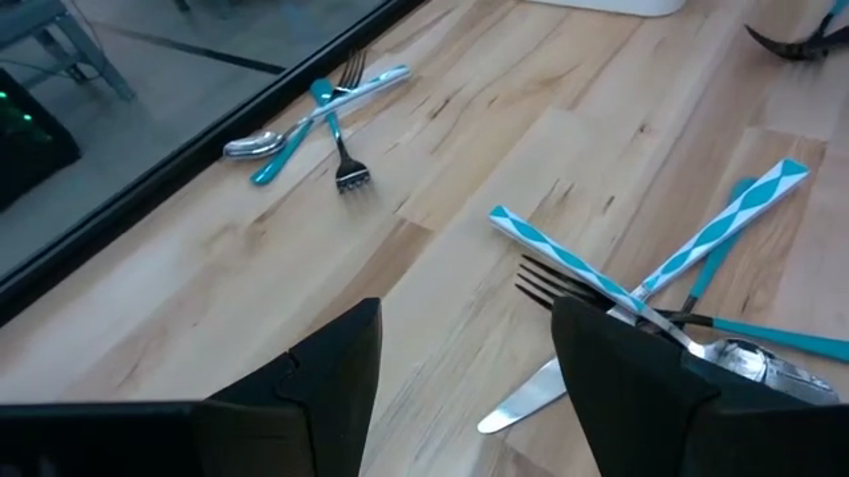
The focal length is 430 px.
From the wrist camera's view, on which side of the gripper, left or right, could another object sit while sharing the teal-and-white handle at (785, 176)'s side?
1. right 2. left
1.
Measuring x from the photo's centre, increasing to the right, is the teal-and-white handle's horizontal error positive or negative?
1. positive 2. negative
1.
